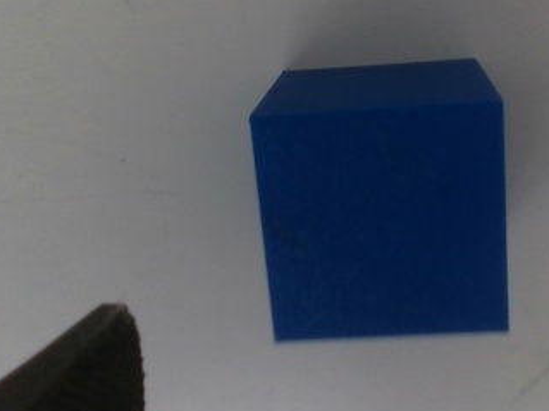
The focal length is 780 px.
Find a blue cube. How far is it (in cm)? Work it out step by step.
Position in the image: (376, 136)
Edges: (260, 205), (505, 194)
Apparent span = sqrt((505 - 260)**2 + (205 - 194)**2) = 245 px
True span ~ 4.7 cm
Depth = focal length * true span / apparent span = 780 * 4.7 / 245 = 15.0 cm
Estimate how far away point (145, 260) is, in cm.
20.7
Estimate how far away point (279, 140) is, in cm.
14.8
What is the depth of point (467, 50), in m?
0.19
